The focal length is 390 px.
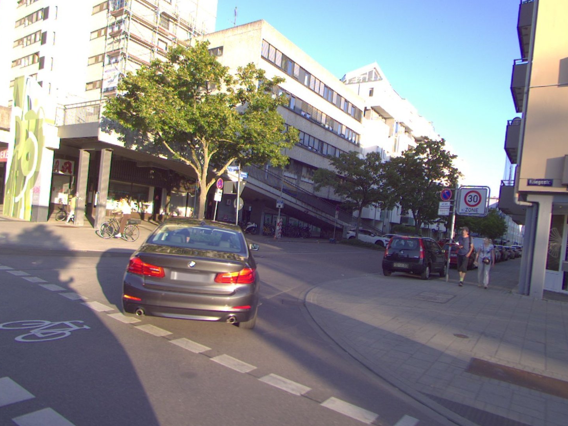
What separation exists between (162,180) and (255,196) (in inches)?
301

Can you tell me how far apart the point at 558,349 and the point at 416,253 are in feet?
26.2

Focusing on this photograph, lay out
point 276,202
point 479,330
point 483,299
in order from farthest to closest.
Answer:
point 276,202 > point 483,299 > point 479,330

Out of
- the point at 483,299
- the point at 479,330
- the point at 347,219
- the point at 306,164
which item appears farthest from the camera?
the point at 306,164

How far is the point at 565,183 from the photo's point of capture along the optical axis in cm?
1028

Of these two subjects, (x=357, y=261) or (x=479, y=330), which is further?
(x=357, y=261)

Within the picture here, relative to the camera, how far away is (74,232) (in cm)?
1813

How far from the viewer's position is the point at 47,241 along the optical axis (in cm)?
1429

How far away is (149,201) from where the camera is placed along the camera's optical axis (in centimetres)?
3589

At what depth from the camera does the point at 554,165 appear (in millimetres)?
10611

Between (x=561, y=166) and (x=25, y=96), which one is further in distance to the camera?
(x=25, y=96)

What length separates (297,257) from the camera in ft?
62.5

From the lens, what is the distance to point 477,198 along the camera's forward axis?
502 inches

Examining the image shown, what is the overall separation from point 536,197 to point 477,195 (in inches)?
76.7

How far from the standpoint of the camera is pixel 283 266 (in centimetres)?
1412

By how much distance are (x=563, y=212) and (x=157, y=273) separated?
43.7ft

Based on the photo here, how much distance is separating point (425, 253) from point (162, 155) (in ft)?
50.7

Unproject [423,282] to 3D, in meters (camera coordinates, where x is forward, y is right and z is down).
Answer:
(12.88, 4.70, 2.25)

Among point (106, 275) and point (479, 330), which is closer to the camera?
point (479, 330)

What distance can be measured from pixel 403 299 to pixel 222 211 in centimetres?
3050

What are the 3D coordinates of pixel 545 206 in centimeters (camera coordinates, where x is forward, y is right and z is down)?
(1082, 733, -16)

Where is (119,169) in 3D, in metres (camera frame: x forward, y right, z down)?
(32.59, -13.70, -3.48)

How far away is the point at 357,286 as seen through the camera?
36.1 ft
